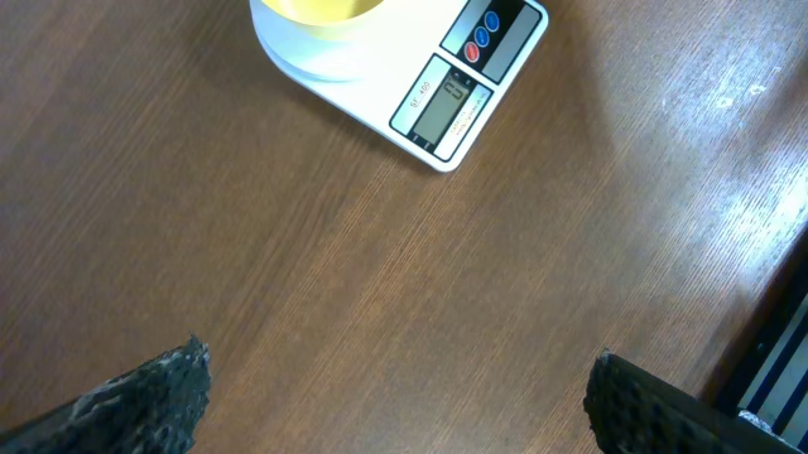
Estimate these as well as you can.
(1) Lateral offset direction of the scale at (419, 81) relative to the TCP: left or right? Use a full sentence.
Solution: Horizontally, the scale at (419, 81) is offset from the gripper to the right.
(2) What left-right and up-down translation of the end effector aligns it with the pale yellow bowl at (330, 20), leaving depth alone? Give it in centimeters. Use a full sentence.
Solution: To center the pale yellow bowl at (330, 20) on the tool axis, the gripper moves 4.8 cm to the left and 7.6 cm up.
(3) find the forward offset of the pale yellow bowl at (330, 20) from the fingertips along the approach axis
Give it in centimeters. Use a full sentence.
Solution: Along where the gripper points, the separation between its tips and the pale yellow bowl at (330, 20) is 22.3 cm.
(4) Robot, how far forward along the tool axis is the scale at (419, 81) from your fingertips? Give it in centimeters. Use a full sentence.
Solution: In the pointing direction, the distance still to close between the jaws and the scale at (419, 81) is 26.2 cm.
